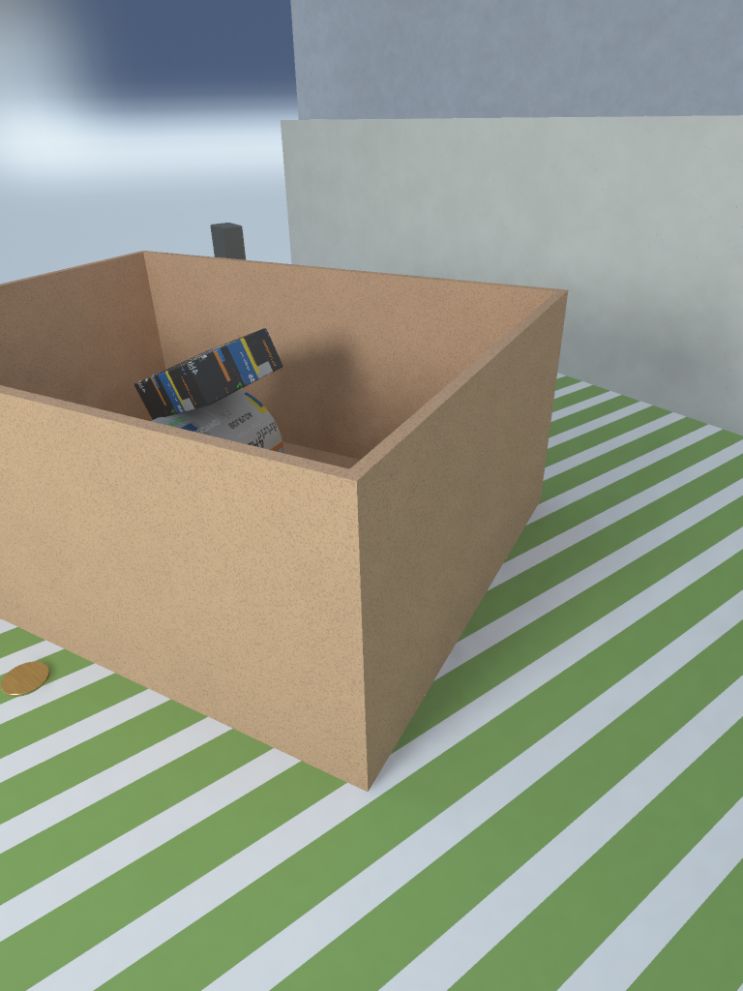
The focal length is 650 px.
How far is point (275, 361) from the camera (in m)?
0.460
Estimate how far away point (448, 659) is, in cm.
38.2
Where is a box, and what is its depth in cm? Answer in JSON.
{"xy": [209, 375], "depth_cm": 42.5}
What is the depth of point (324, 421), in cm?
59.6
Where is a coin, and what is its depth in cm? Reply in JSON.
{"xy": [25, 678], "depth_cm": 37.2}
